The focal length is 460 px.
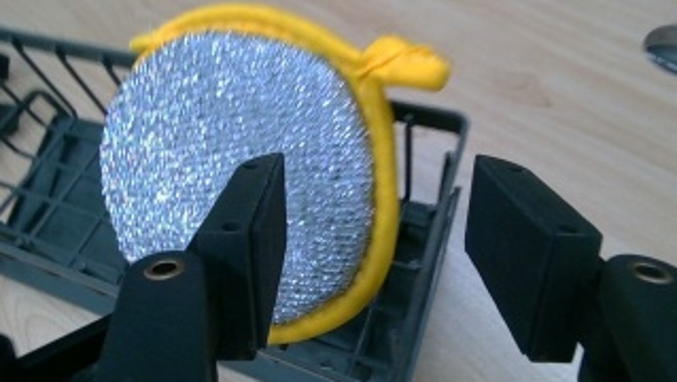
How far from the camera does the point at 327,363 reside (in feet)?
0.634

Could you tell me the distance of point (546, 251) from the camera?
0.240 feet

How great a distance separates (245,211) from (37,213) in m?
0.219

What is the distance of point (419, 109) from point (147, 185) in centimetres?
9.8

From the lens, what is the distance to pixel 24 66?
1.160 feet

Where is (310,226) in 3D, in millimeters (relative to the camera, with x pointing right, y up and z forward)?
(-9, -11, 146)

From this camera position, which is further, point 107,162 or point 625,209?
point 625,209

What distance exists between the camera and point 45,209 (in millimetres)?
244

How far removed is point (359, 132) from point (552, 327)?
7.7 centimetres

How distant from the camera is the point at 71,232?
24.2cm

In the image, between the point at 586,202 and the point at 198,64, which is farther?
the point at 586,202

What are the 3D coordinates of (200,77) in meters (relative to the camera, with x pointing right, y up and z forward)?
(-0.045, 0.037, 0.149)

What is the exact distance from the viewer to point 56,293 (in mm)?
241

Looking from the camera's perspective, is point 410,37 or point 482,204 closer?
point 482,204

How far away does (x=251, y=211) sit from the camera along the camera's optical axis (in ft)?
0.262

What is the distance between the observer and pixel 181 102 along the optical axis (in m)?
0.153

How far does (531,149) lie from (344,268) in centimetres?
16.5
